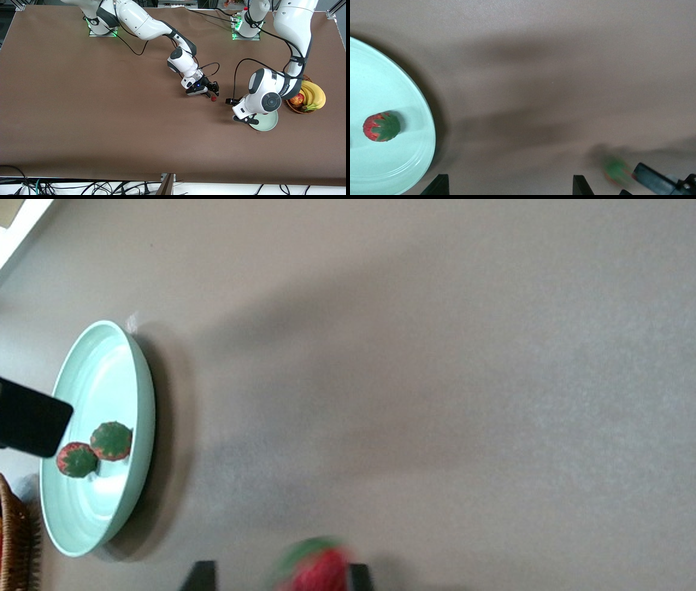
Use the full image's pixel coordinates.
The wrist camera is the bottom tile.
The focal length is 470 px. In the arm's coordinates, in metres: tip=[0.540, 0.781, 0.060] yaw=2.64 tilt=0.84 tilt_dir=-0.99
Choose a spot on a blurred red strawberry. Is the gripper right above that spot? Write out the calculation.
Blurred red strawberry: pixel (317, 584)
Spot straight below the gripper: (310, 585)
Gap right in the image ≈ 0.003 m
Gap up in the image ≈ 0.001 m
Image right, in the arm's axes = (cos(yaw), sin(yaw)) = (cos(2.64), sin(2.64)) = (-0.877, 0.481)
Image up, in the arm's axes = (-sin(yaw), cos(yaw)) = (-0.481, -0.877)
Move = gap right × image right + gap up × image up = 0.003 × (-0.877, 0.481) + 0.001 × (-0.481, -0.877) = (-0.003, 0.001) m
Goal = tip + move = (0.540, 0.781) + (-0.003, 0.001) = (0.537, 0.782) m
Distance to move = √((-0.003)² + 0.001²) = 0.003 m
Lined up (within 0.02 m)? 0.003 < 0.02, so yes
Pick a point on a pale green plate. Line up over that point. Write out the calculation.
Pale green plate: pixel (94, 374)
Spot straight below the gripper: (310, 585)
Gap right in the image ≈ -0.309 m
Gap up in the image ≈ 0.168 m
Image right, in the arm's axes = (cos(yaw), sin(yaw)) = (cos(2.64), sin(2.64)) = (-0.877, 0.481)
Image up, in the arm's axes = (-sin(yaw), cos(yaw)) = (-0.481, -0.877)
Move = gap right × image right + gap up × image up = -0.309 × (-0.877, 0.481) + 0.168 × (-0.481, -0.877) = (0.190, -0.296) m
Goal = tip + move = (0.540, 0.781) + (0.190, -0.296) = (0.730, 0.485) m
Distance to move = √(0.190² + (-0.296)²) = 0.352 m
Lined up to begin with (within 0.02 m)? 0.352 ≥ 0.02, so no
